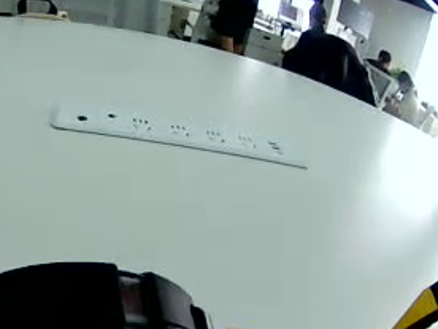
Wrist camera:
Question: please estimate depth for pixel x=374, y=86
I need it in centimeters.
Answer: 144.1 cm

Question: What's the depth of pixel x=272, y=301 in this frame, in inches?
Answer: 7.9 in

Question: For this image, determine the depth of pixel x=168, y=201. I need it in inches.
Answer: 9.7 in

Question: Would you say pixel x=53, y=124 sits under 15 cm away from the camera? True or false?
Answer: false

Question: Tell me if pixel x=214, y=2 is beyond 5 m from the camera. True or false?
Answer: false

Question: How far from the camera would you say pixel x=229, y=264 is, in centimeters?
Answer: 21.4 cm

